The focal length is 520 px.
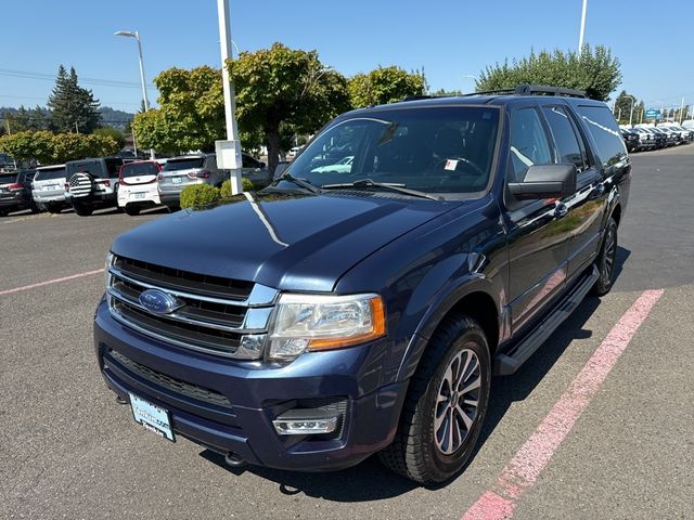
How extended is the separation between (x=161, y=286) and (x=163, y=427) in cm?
65

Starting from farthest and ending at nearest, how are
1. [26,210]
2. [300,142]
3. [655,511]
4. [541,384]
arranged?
[300,142]
[26,210]
[541,384]
[655,511]

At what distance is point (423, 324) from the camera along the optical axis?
2.23m

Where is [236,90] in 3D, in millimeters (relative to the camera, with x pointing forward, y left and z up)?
(12805, 2687, 4144)

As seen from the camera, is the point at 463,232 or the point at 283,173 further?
the point at 283,173

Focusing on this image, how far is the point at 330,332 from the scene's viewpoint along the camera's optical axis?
2061mm

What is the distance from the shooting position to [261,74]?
12.5 m

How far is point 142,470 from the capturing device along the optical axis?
280 centimetres

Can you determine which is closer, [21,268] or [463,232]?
[463,232]

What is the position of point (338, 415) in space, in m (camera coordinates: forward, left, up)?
(2.06, 0.03, -0.61)

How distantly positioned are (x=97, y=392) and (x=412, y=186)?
2614 millimetres

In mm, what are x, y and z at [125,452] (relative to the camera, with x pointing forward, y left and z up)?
(2969, 1255, -1090)

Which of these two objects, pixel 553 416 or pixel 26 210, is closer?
pixel 553 416

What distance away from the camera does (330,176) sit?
11.8 feet

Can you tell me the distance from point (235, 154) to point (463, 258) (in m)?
8.49

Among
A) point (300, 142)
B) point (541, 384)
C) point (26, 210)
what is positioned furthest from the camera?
point (300, 142)

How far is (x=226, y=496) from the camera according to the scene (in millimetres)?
2590

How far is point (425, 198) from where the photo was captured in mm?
2930

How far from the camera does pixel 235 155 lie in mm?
10297

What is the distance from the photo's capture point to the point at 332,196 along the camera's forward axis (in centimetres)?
310

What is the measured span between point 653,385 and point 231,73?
10.8 m

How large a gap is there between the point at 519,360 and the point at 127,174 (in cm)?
1402

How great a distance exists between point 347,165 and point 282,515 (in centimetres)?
221
